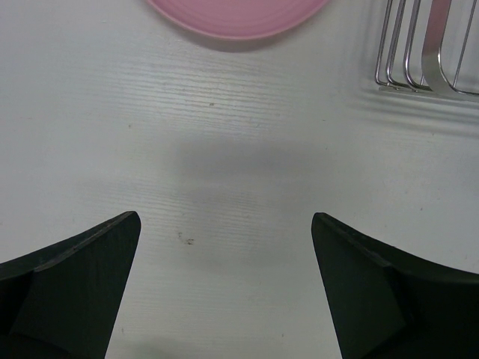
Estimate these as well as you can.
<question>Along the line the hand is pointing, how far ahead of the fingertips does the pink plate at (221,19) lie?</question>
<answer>approximately 18.1 centimetres</answer>
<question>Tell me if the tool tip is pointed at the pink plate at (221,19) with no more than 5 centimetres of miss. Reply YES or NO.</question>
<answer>YES</answer>
